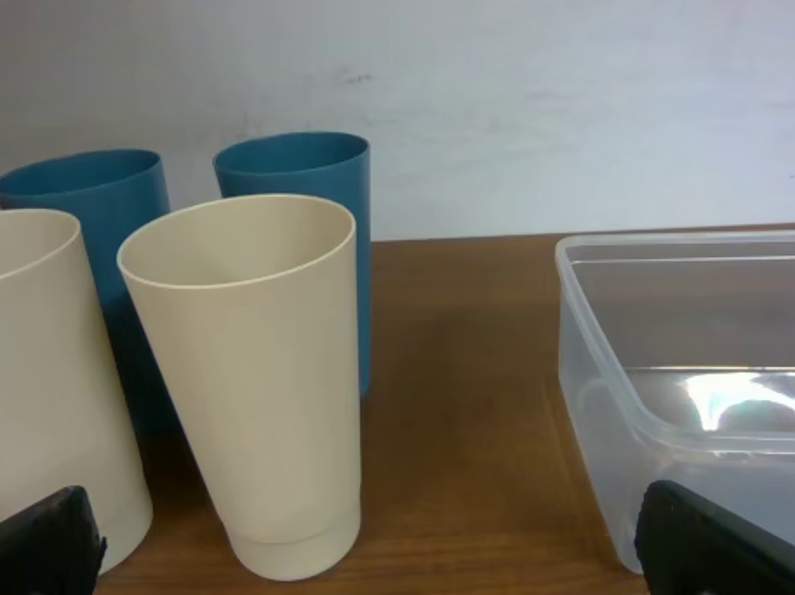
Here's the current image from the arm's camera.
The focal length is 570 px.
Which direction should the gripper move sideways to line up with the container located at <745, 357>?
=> right
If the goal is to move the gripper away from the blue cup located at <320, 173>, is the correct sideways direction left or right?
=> right
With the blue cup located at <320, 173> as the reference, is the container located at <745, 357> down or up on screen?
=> down
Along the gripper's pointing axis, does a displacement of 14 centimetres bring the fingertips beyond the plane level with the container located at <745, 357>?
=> no
